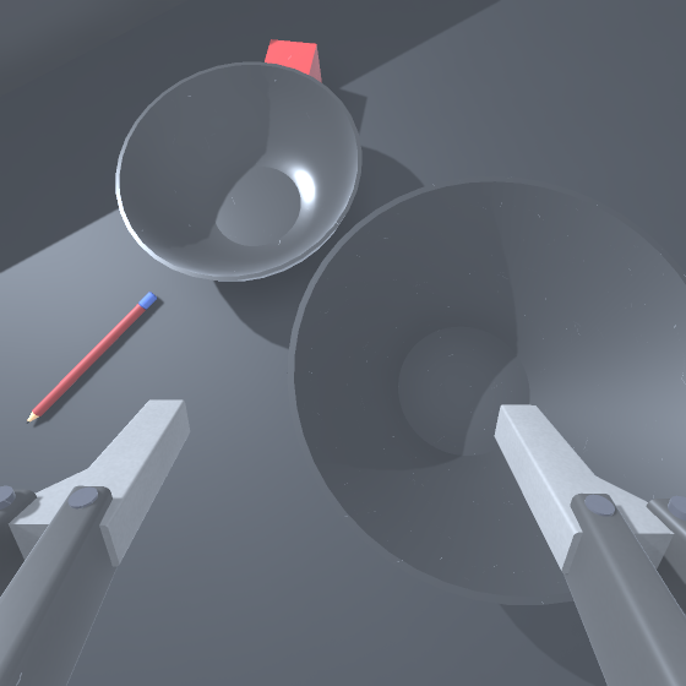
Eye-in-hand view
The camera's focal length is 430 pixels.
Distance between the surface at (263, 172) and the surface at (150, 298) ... 15 cm
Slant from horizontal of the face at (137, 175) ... 65°
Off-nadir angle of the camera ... 14°
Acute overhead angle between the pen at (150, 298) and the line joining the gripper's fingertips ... 50°
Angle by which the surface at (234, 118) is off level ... 52°
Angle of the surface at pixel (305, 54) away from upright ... 89°
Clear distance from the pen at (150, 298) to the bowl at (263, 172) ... 4 cm
